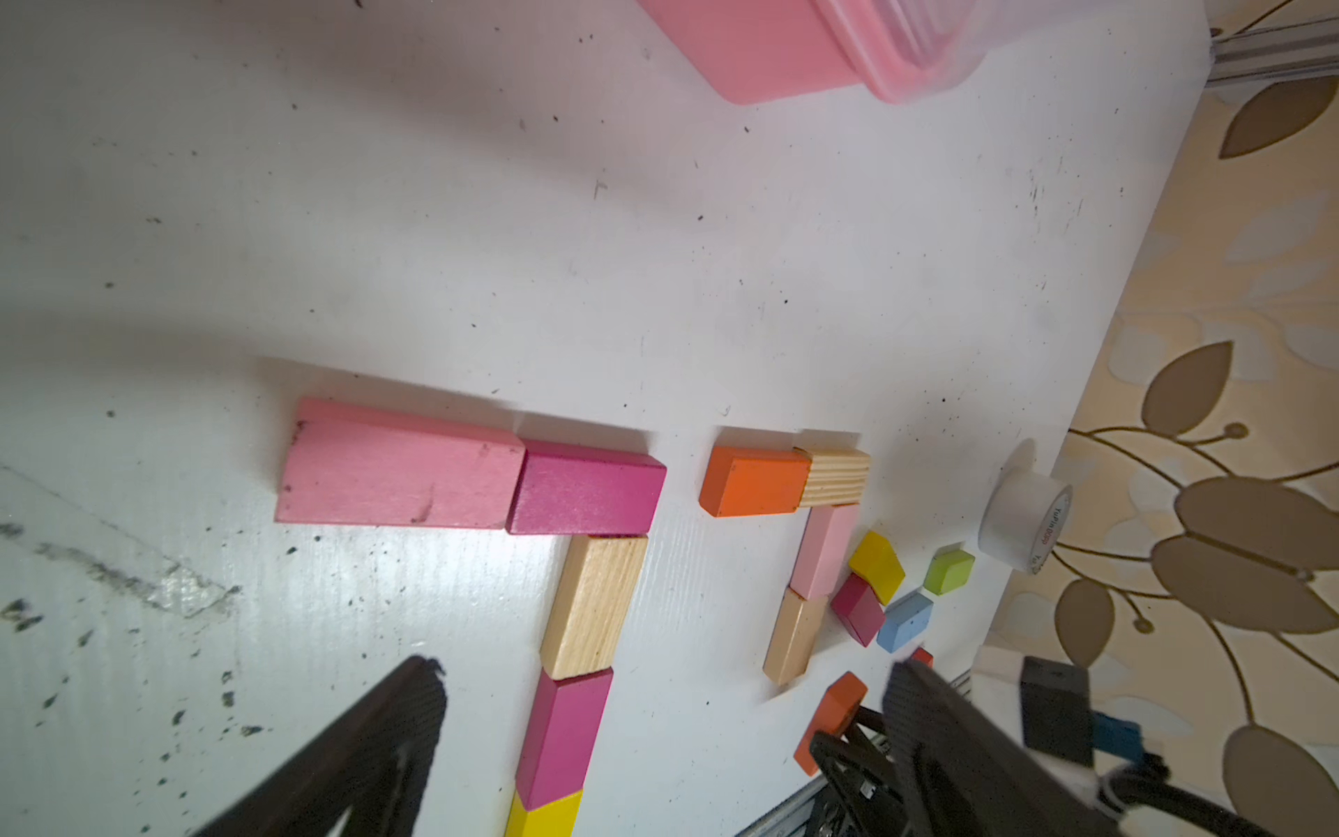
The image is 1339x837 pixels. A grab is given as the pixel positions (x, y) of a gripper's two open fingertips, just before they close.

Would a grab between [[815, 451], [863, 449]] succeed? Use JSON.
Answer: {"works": false, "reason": "finger_hits_object"}

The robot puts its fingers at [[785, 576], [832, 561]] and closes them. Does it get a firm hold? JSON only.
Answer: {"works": true}

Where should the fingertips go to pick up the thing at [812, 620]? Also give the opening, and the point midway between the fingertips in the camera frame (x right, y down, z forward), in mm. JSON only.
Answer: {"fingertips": [[798, 520], [858, 425]], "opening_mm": 66, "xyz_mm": [97, 31, 281]}

